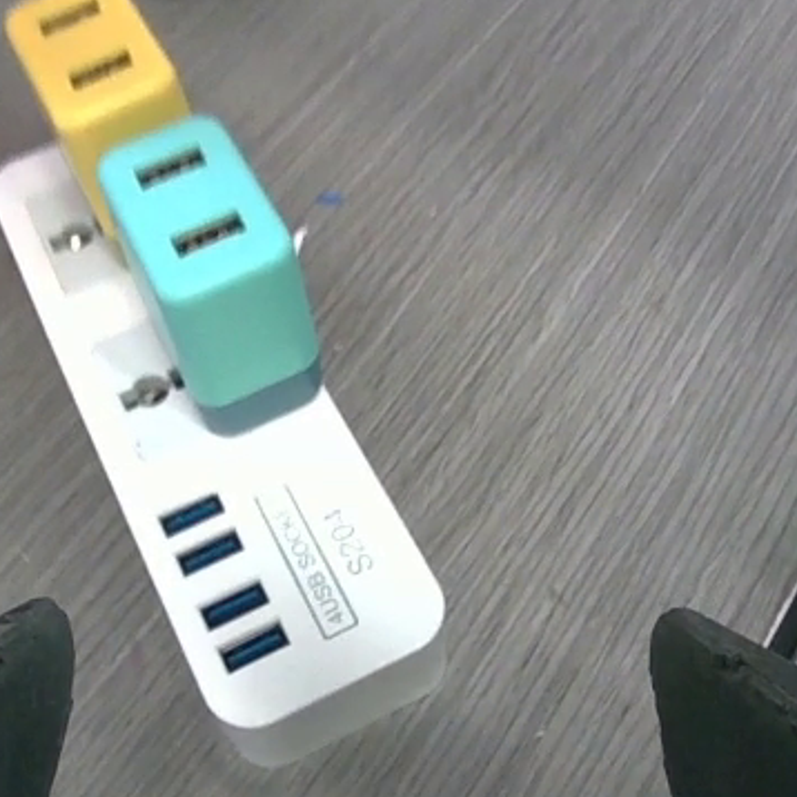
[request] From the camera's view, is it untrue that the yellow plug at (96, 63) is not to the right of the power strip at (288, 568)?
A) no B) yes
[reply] A)
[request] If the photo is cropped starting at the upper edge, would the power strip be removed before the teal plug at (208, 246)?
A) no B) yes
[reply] A)
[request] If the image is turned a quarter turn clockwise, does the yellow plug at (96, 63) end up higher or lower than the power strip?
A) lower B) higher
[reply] B)
